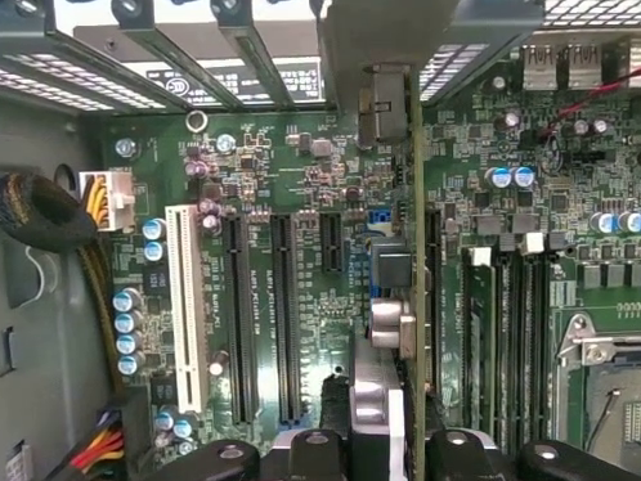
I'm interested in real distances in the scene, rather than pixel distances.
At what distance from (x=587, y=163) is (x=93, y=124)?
20.7 centimetres

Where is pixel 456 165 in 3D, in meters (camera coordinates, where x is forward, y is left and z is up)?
(0.212, -0.058, 0.032)

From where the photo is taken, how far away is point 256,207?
8.53 inches

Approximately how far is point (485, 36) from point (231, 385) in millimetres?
172

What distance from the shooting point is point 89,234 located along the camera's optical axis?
176 mm

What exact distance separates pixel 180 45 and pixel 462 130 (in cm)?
12.8

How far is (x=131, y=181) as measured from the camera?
216mm

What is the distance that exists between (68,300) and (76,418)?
0.05 metres

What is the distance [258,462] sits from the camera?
103 mm

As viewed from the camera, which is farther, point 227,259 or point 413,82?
point 227,259

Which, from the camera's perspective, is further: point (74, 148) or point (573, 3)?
point (74, 148)

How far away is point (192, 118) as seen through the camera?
21.3 centimetres

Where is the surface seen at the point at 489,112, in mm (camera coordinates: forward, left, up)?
(209, -71, 54)

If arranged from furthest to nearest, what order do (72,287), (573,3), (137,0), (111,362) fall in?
(111,362) > (72,287) > (573,3) > (137,0)

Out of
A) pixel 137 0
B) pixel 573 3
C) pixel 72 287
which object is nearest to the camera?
pixel 137 0

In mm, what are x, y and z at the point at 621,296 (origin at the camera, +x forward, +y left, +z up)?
(214, -132, -25)

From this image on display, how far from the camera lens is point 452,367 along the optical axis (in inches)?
8.58

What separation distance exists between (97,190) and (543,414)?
207 millimetres

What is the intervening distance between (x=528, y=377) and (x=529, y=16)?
165mm

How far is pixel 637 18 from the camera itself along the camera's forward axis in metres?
0.16

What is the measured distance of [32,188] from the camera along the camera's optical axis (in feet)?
0.53

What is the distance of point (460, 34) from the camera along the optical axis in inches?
4.28

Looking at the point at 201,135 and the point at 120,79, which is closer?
the point at 120,79
